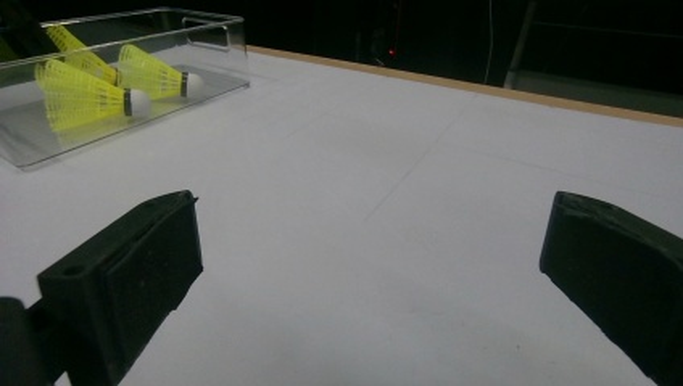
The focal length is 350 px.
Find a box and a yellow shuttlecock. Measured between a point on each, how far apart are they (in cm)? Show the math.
Box: pixel (192, 39), depth ≈ 34.4 cm
Yellow shuttlecock: pixel (149, 76), depth ≈ 32.0 cm
Offset in the image plane ≈ 5.4 cm
Depth offset = 34.4 - 32.0 = 2.4 cm
Straight-line distance = √(offset in the image plane² + depth offset²) = √(5.4² + 2.4²) = 5.9 cm
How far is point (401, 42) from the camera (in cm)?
165.7
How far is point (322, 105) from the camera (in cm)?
37.6
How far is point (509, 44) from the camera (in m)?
1.302
